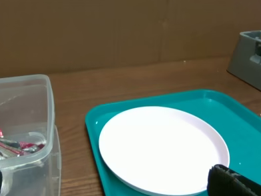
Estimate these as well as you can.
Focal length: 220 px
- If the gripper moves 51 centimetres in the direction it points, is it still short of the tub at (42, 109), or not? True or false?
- false
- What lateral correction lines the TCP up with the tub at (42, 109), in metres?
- Probably 0.106 metres to the left.
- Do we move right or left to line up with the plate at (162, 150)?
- Right, no doubt.
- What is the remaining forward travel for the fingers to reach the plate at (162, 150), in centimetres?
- That'd be 19.2 centimetres.
